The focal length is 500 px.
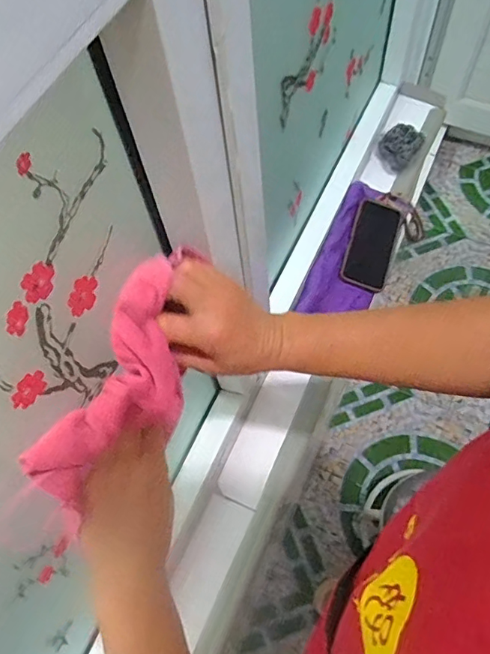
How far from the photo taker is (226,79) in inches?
12.72

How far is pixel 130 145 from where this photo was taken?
0.327m

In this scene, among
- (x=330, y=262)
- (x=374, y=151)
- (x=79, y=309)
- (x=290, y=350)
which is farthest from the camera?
(x=374, y=151)

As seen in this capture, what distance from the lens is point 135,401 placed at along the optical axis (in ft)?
1.245

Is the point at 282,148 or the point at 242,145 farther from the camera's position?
the point at 282,148

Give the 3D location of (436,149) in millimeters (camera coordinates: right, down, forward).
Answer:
(740, -685, 1922)

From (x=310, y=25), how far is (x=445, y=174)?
5.169 ft

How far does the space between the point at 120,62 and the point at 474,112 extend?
1894mm

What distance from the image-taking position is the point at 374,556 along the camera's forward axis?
15.73 inches

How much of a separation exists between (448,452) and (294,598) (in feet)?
1.868

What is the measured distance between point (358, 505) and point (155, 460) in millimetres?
1072

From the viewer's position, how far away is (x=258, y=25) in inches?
19.15

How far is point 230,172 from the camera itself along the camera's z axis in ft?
1.277

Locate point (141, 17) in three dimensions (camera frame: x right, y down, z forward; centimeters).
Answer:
(-5.2, -15.4, 24.8)

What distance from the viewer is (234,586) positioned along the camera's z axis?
1.267 meters

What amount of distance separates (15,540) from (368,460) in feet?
3.399

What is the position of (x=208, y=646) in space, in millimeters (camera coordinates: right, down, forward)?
(-88, 776, 1208)

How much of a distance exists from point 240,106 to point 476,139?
1914 mm

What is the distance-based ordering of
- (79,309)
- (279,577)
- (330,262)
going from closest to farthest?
(79,309) < (330,262) < (279,577)

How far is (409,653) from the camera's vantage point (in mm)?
241

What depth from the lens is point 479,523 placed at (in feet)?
0.859

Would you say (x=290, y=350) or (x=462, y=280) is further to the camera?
(x=462, y=280)
